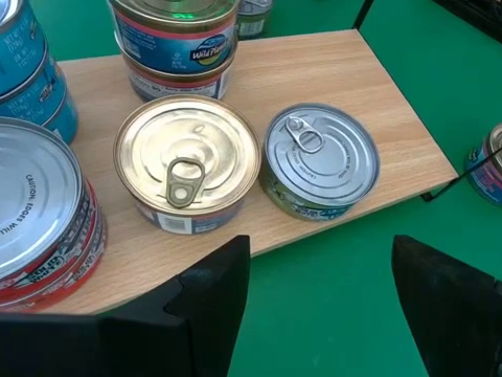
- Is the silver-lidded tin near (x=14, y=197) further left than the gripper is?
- Yes
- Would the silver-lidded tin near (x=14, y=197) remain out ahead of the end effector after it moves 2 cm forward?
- Yes
